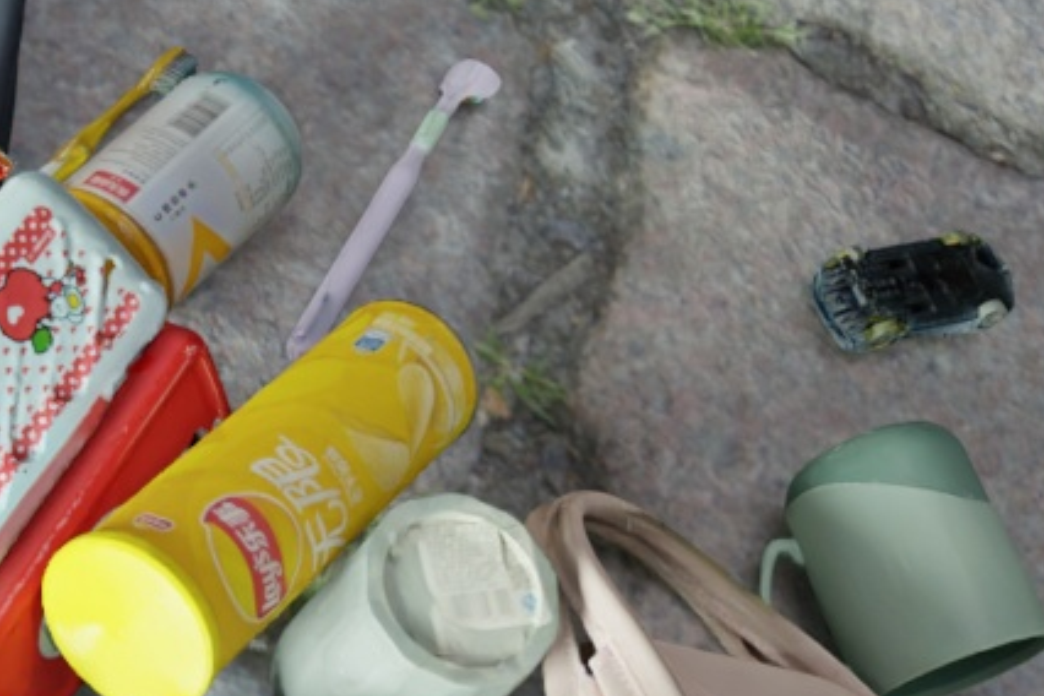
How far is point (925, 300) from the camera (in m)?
1.048
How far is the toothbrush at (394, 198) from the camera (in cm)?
100.0
